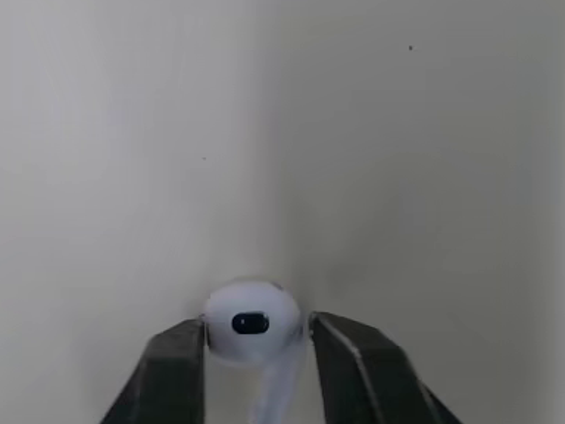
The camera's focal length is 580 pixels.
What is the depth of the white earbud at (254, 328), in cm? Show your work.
Physical size ≈ 2.5 cm
Opposite edges: (232, 282), (289, 400)
Apparent size = √((289 - 232)² + (400 - 282)²) = 131 px
Depth = focal length × physical size / apparent size = 580 × 2.5 / 131 = 11.1 cm
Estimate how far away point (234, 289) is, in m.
0.103
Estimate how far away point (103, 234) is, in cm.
10.2
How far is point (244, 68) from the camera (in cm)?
9.1
